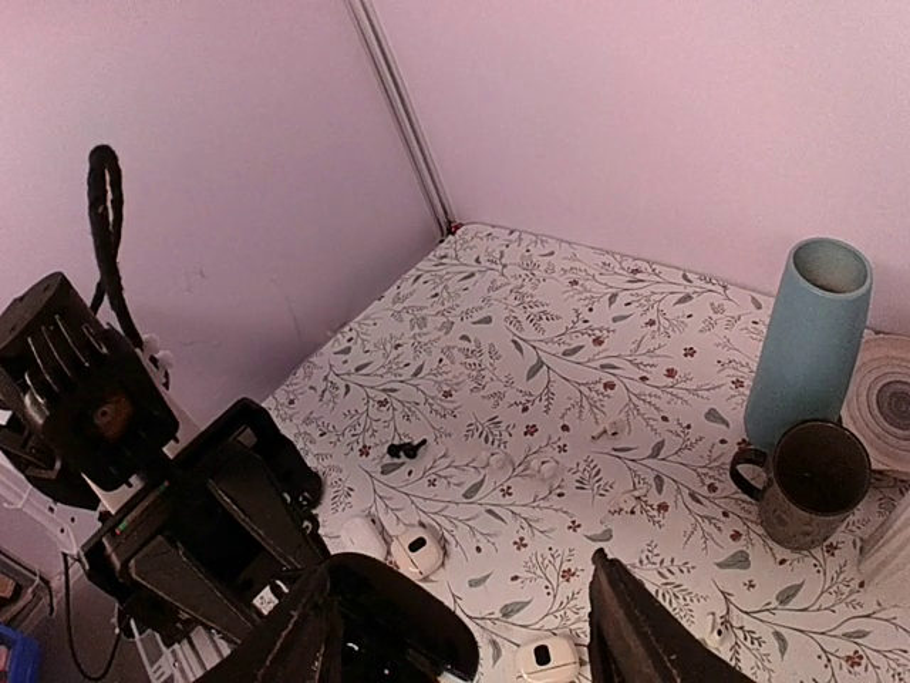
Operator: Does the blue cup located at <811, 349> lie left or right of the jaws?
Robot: Hmm, right.
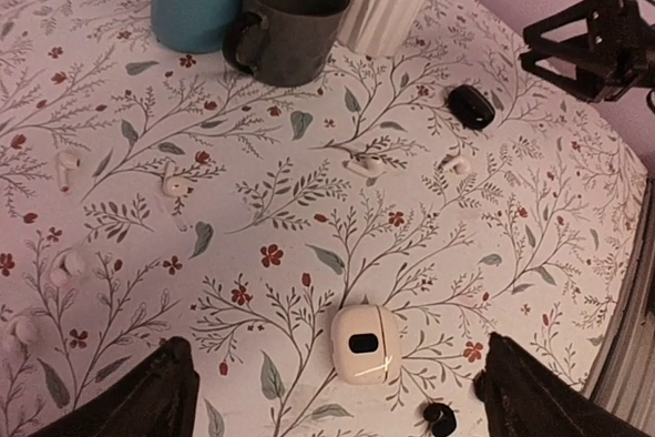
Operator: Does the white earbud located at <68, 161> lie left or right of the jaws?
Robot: Hmm, left.
